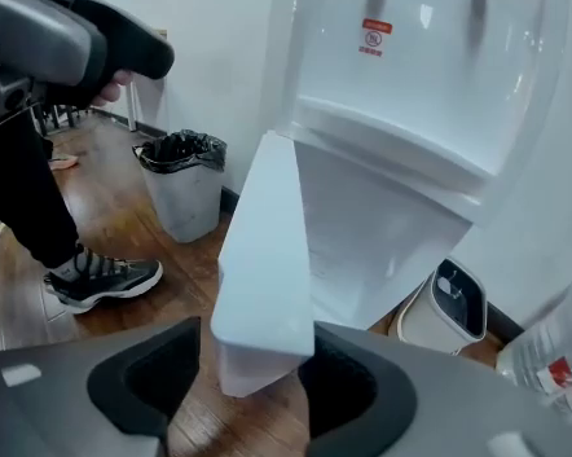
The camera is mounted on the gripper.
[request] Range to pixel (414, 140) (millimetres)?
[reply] ~161 millimetres
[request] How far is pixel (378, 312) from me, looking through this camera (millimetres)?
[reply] ~370 millimetres
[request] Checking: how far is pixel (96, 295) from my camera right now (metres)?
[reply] ~0.344 metres
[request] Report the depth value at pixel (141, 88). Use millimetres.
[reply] ~1153 millimetres
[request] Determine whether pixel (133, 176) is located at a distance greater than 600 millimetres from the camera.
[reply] Yes
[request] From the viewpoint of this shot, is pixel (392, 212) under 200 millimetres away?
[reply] No
